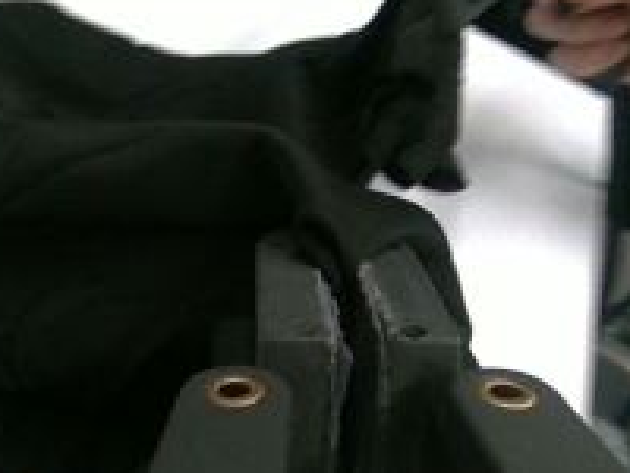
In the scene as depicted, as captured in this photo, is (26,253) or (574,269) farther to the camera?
(574,269)

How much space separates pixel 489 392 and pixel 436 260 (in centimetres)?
4.9

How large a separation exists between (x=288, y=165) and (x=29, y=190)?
0.073 m

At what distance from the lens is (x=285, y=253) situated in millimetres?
117

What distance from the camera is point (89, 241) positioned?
0.567 ft

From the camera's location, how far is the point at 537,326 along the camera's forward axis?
1.093ft

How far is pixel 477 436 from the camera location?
67 mm

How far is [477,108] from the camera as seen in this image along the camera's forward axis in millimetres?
468

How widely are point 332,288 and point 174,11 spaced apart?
350 mm

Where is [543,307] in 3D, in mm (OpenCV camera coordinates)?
(112, 35, 346)

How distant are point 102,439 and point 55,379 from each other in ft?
0.092

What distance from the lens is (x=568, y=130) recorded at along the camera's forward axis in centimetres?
49.8

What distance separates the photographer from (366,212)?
0.130 m

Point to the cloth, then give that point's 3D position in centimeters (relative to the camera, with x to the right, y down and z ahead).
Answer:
(74, 225), at (-6.2, -0.3, 17.1)

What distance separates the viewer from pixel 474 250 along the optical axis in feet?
1.167

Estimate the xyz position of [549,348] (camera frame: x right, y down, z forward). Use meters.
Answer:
(0.108, 0.052, 0.325)

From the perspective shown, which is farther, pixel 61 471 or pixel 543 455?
pixel 61 471

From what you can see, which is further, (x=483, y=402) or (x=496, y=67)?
(x=496, y=67)
